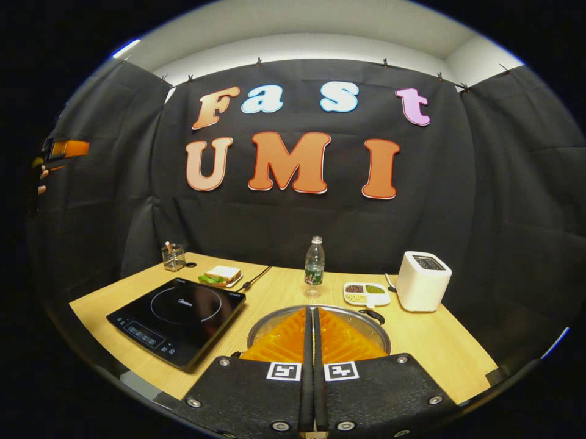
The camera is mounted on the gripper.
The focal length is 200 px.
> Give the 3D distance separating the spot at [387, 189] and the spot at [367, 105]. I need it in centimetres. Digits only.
48.8
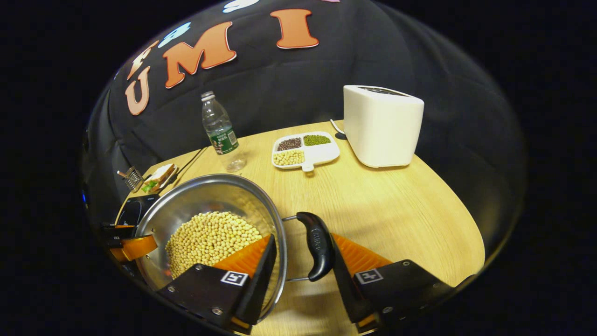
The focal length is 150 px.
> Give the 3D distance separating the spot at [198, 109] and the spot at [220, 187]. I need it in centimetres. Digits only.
52.7
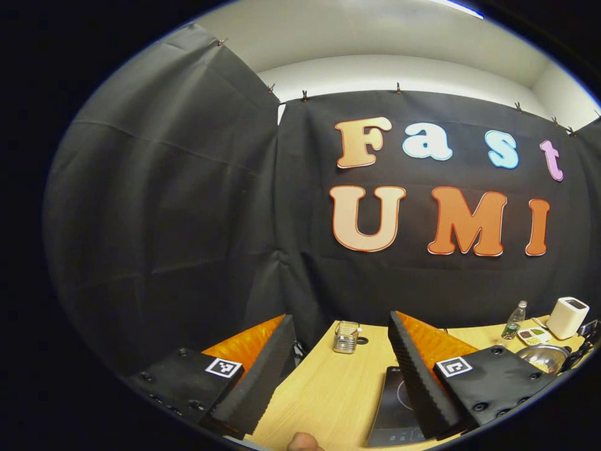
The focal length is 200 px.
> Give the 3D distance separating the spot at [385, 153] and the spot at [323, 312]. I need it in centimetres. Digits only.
91.9
